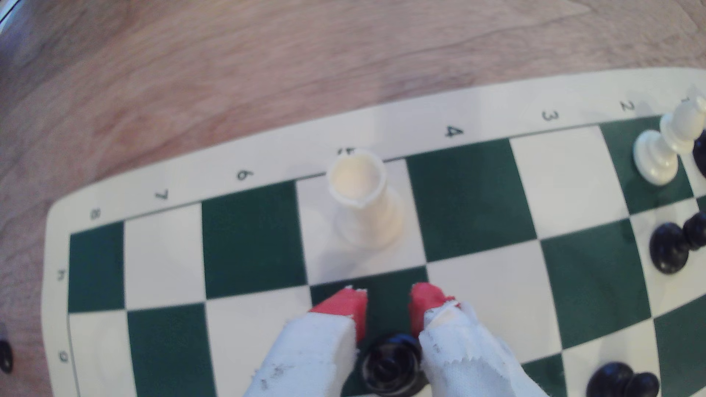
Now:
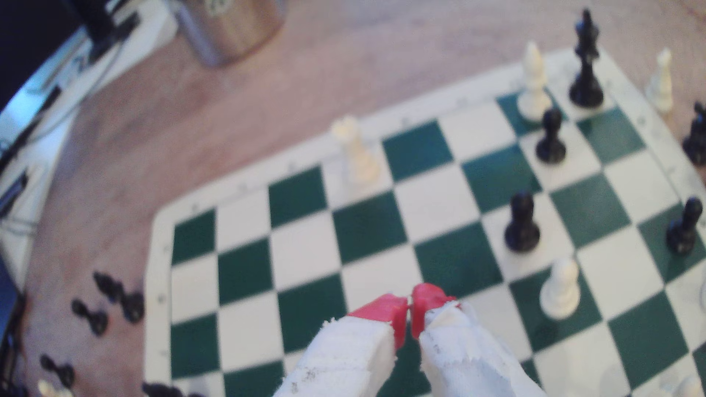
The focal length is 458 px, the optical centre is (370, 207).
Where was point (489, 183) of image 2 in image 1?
[579, 296]
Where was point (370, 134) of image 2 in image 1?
[388, 143]
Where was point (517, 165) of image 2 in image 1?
[622, 269]
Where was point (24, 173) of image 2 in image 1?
out of view
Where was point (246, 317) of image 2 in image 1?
out of view
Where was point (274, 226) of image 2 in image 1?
[211, 296]
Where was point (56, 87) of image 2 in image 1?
out of view
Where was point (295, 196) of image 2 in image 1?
[247, 244]
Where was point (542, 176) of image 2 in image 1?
[649, 295]
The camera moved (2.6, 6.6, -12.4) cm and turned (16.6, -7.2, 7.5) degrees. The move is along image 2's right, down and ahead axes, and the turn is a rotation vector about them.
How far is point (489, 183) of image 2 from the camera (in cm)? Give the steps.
Same point in image 1: (579, 296)
Lens distortion: too large to triangulate
Estimated depth ~ 23.2 cm
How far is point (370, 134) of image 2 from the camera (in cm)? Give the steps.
Same point in image 1: (388, 143)
Lens distortion: small
Corrected for the turn = (388, 143) rotated by (-16.6, 7.2, -7.5) degrees = (447, 271)
Shift in y = 271 - 134 = 137 px
Pixels from centre = 271 - 207 = 64 px
Depth = (focal length * move down - pixels from centre * move ahead) / shift = (458 * 6.6 - 64 * (-12.4)) / 137 = (3022.8 - (-793.6)) / 137 = 3816.4 / 137 = 27.9 cm
